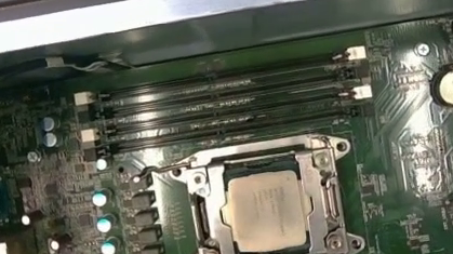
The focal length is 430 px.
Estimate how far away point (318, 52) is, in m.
0.238
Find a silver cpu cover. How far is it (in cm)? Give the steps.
Location: (265, 196)
Edge pixels: (194, 218), (339, 196)
Span in the image = sqrt((339 - 194)^2 + (218 - 196)^2) = 147 px
True span ≈ 8.1 cm
Depth = focal length * true span / span in the image = 430 * 8.1 / 147 = 23.7 cm
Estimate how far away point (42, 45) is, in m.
0.097
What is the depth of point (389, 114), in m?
0.239
